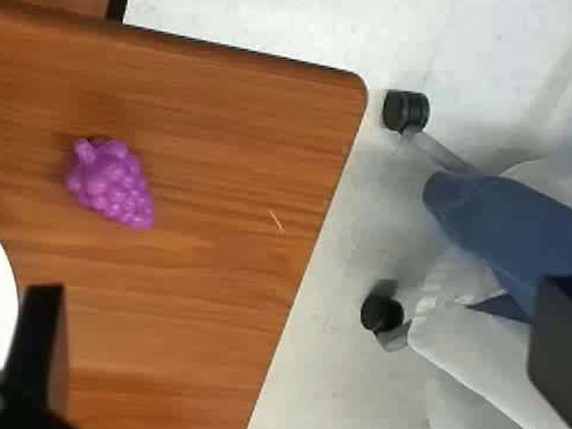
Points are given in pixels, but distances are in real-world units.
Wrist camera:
The Euclidean distance from the point at (230, 206) to the point at (526, 87) measures 99 centimetres.
The depth of the point at (526, 87) is 145 centimetres.
The segment joining the point at (73, 155) and the point at (59, 383) has a length of 41 centimetres.
The point at (230, 206) has a depth from the camera of 57 centimetres.
Weighing the point at (274, 17) against the point at (73, 155) for camera distance, the nearer is the point at (73, 155).
